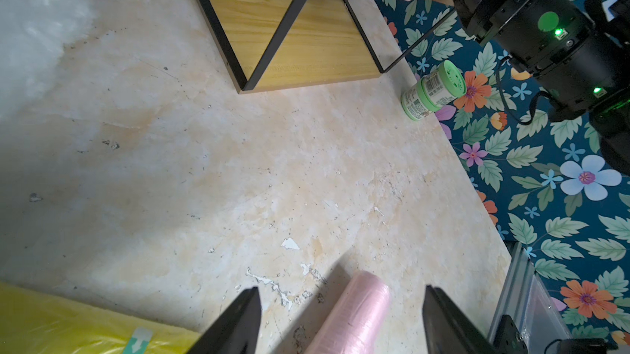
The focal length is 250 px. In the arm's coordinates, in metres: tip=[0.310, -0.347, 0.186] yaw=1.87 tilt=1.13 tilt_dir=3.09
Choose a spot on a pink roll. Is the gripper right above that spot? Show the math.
Pink roll: pixel (349, 328)
Spot straight below the gripper: (227, 312)
Gap right in the image ≈ 0.100 m
Gap up in the image ≈ -0.011 m
Image right, in the arm's axes = (cos(yaw), sin(yaw)) = (cos(1.87), sin(1.87)) = (-0.295, 0.956)
Image up, in the arm's axes = (-sin(yaw), cos(yaw)) = (-0.956, -0.295)
Move = gap right × image right + gap up × image up = 0.100 × (-0.295, 0.956) + (-0.011) × (-0.956, -0.295) = (-0.019, 0.099) m
New position = tip + move = (0.310, -0.347) + (-0.019, 0.099) = (0.291, -0.248) m
Distance to move = √((-0.019)² + 0.099²) = 0.101 m
Lined up (within 0.02 m)? 0.101 ≥ 0.02, so no
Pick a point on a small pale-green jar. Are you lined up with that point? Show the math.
Small pale-green jar: pixel (433, 90)
Spot straight below the gripper: (227, 312)
Gap right in the image ≈ 0.264 m
Gap up in the image ≈ 0.335 m
Image right, in the arm's axes = (cos(yaw), sin(yaw)) = (cos(1.87), sin(1.87)) = (-0.295, 0.956)
Image up, in the arm's axes = (-sin(yaw), cos(yaw)) = (-0.956, -0.295)
Move = gap right × image right + gap up × image up = 0.264 × (-0.295, 0.956) + 0.335 × (-0.956, -0.295) = (-0.398, 0.154) m
New position = tip + move = (0.310, -0.347) + (-0.398, 0.154) = (-0.088, -0.193) m
Distance to move = √((-0.398)² + 0.154²) = 0.427 m
Lined up (within 0.02 m)? 0.427 ≥ 0.02, so no
